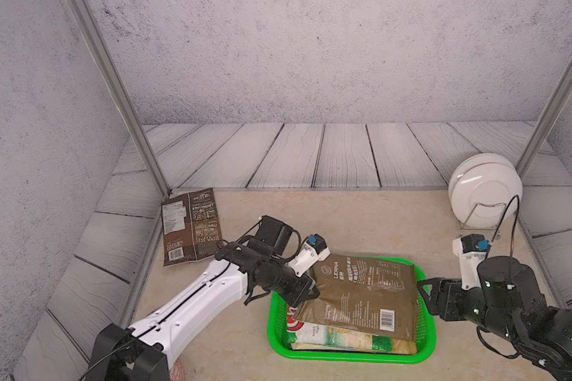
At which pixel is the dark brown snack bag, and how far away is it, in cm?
(194, 211), 115.5 cm
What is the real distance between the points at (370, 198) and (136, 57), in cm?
78.3
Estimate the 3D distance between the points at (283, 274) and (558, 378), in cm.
45.5
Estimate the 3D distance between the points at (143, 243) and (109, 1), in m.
0.655
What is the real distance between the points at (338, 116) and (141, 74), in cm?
53.7
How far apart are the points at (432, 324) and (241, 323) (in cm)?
46.8
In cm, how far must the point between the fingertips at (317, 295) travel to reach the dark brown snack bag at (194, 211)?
55.3
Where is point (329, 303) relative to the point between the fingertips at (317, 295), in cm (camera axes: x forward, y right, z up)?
-0.4, 2.6, -1.7
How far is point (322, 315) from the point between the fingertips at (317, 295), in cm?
4.5
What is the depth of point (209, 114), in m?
1.058
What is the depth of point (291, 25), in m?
0.874
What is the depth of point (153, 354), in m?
0.426
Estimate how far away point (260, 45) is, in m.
0.912
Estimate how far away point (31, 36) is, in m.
0.695
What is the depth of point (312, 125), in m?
1.083
